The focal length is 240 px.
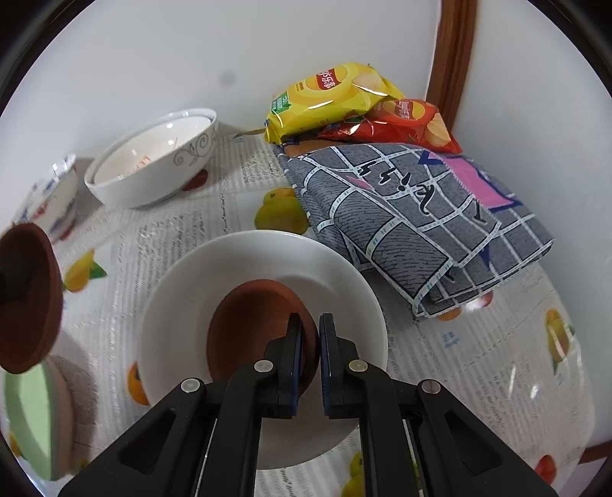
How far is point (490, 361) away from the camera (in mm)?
140

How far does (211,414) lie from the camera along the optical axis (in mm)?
63

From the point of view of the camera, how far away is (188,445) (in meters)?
0.043

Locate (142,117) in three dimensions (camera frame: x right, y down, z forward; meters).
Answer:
(-0.275, -0.234, 0.258)

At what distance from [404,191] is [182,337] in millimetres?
215

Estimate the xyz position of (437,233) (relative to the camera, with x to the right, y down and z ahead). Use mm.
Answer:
(107, -23, 177)

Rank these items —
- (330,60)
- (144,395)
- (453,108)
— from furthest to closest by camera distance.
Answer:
(453,108), (330,60), (144,395)

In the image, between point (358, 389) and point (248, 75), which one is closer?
point (358, 389)

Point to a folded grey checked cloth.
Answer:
(417, 222)

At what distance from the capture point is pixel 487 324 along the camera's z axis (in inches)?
6.29

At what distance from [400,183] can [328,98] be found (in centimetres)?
14.8

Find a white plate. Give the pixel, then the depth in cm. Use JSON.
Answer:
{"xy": [264, 264], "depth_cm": 13.9}

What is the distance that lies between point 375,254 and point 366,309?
3.8 centimetres

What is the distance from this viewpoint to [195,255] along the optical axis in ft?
0.407

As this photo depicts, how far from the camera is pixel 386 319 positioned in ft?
0.537

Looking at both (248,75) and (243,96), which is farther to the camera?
(243,96)

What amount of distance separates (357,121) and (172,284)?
0.969 ft

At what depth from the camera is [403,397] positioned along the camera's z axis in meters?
0.066

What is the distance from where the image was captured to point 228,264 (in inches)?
5.31
